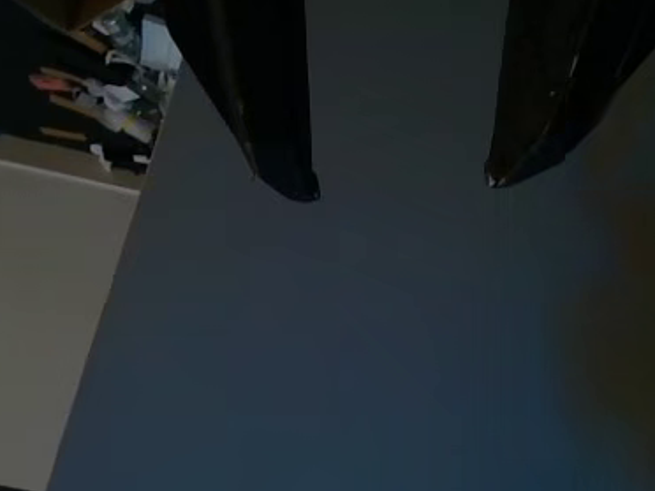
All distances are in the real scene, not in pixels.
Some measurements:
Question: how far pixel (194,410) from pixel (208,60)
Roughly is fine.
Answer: About 308 mm

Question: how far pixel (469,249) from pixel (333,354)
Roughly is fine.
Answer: About 104 mm

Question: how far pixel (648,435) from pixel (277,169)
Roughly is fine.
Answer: About 380 mm

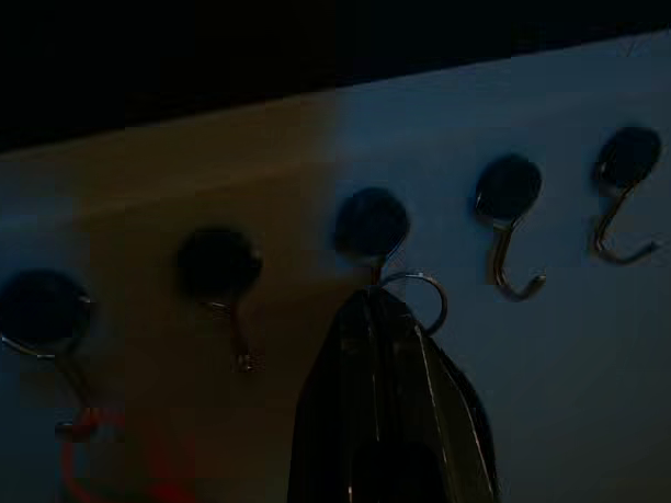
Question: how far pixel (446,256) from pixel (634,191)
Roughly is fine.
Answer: About 67 mm

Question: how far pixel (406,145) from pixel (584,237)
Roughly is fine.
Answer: About 70 mm

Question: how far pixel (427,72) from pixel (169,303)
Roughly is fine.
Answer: About 86 mm

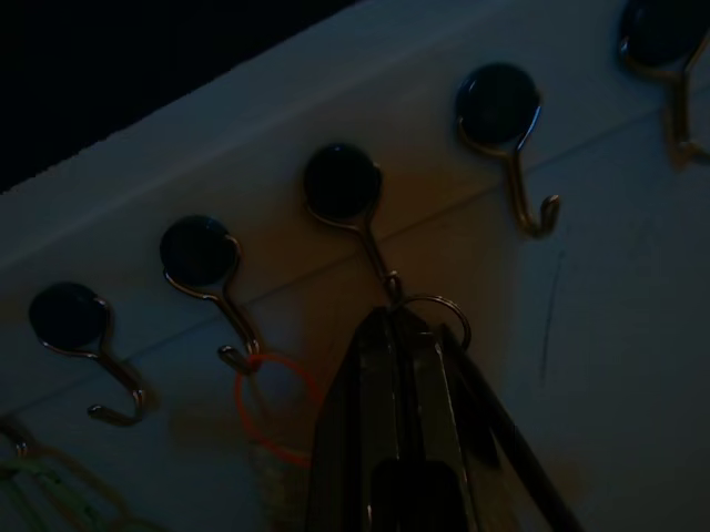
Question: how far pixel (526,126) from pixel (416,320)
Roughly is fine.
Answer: About 51 mm

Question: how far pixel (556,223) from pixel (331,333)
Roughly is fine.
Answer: About 64 mm

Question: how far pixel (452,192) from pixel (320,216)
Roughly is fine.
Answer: About 33 mm

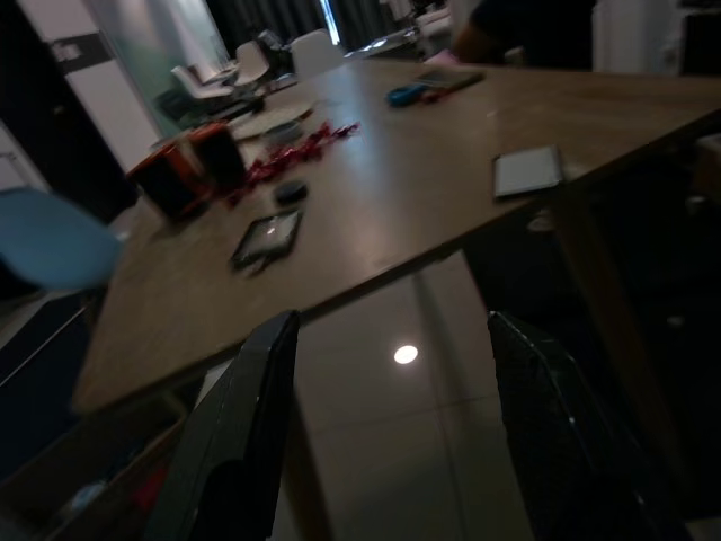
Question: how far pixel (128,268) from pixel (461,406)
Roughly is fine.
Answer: About 805 mm

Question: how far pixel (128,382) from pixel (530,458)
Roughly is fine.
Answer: About 346 mm

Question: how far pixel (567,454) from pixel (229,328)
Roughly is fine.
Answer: About 331 mm

